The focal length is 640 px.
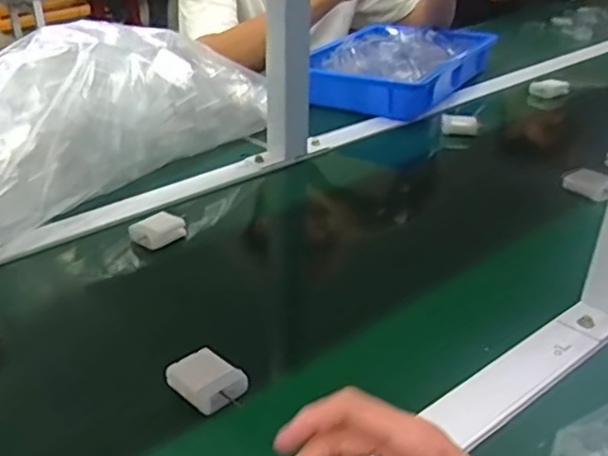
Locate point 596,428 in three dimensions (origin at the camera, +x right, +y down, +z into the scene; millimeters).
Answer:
(190, 132, 444)

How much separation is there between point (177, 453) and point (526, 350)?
0.916 feet

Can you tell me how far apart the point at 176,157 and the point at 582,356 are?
53.0 centimetres

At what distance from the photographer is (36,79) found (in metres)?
0.774

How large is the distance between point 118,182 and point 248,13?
0.567 meters

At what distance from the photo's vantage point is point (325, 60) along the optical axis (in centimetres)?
109.8

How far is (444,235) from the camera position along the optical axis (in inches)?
48.07

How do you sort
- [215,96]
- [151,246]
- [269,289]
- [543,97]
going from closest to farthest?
[151,246] → [215,96] → [269,289] → [543,97]

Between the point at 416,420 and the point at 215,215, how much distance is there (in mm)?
590

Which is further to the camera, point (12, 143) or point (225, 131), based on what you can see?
point (225, 131)

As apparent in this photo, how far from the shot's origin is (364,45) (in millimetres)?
1193

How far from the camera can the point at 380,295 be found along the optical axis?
1.359 m

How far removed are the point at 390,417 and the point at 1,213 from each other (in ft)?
1.509

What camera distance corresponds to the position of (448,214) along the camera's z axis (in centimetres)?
121.6

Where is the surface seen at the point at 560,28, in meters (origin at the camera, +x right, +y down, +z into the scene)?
(0.560, -0.441, 1.504)

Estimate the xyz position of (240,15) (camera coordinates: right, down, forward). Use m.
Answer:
(-0.120, -0.392, 1.188)

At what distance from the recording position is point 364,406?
34.8 centimetres

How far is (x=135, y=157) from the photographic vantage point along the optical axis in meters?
0.755

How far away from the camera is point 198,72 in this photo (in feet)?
2.726

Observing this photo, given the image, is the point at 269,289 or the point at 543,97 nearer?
the point at 269,289

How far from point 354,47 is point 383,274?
0.454 metres

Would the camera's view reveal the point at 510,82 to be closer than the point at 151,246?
No

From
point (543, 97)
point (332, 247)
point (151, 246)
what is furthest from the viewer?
point (332, 247)
